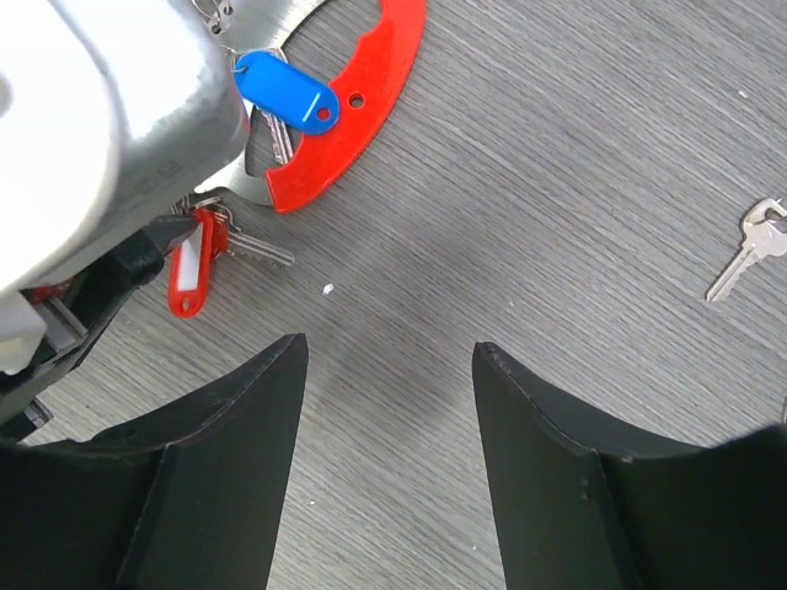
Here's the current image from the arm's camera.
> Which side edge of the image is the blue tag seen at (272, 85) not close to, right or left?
right
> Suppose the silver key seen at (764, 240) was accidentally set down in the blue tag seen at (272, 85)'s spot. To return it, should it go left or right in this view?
right
